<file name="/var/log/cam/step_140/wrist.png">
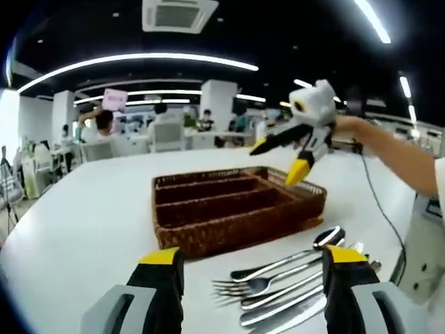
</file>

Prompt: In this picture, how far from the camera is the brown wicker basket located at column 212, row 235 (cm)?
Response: 22.1 cm.

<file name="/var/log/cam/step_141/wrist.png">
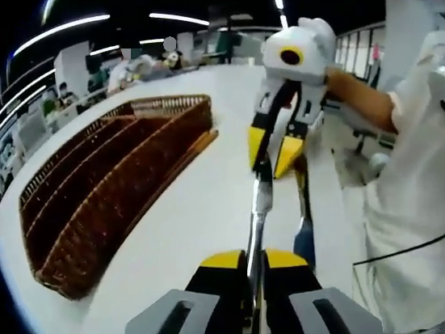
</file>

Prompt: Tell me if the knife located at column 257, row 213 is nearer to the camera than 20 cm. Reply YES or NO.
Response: YES.

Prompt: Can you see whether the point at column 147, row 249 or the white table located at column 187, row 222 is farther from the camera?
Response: The white table located at column 187, row 222.

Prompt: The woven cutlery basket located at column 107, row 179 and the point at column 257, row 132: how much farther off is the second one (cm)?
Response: 6.8 cm.

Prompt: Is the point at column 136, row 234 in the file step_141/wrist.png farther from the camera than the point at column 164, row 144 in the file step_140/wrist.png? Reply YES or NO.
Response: NO.

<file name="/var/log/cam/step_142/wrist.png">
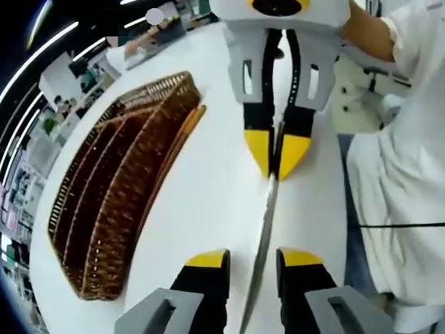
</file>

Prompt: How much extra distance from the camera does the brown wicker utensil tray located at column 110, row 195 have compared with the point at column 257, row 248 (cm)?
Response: 2.6 cm.

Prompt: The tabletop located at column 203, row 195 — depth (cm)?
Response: 16.8 cm.

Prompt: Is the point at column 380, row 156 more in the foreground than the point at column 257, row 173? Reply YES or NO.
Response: NO.

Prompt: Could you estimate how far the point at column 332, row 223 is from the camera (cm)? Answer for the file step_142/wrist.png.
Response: 11.2 cm.

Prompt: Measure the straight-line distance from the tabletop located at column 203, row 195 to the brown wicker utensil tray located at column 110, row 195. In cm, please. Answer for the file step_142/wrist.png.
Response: 9.9 cm.

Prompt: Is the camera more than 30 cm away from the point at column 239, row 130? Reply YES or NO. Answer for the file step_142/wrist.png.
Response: NO.

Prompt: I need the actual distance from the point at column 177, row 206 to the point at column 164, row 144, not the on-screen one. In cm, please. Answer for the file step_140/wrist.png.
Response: 206.3 cm.

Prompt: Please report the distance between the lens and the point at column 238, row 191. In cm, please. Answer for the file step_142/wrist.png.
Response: 15.8 cm.

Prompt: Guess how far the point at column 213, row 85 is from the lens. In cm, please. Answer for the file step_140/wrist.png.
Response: 396.0 cm.

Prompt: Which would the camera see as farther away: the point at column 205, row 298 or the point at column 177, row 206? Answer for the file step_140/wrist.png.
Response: The point at column 177, row 206.

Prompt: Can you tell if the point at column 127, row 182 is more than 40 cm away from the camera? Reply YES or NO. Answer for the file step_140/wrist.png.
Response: YES.

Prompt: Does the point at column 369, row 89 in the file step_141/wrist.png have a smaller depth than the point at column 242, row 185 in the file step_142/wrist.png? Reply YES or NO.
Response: NO.

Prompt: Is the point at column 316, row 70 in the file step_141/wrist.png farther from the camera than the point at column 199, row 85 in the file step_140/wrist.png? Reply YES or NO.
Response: NO.

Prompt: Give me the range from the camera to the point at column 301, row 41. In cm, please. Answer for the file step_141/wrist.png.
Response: 13.4 cm.

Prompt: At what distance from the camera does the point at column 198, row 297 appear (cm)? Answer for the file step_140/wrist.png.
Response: 14.9 cm.

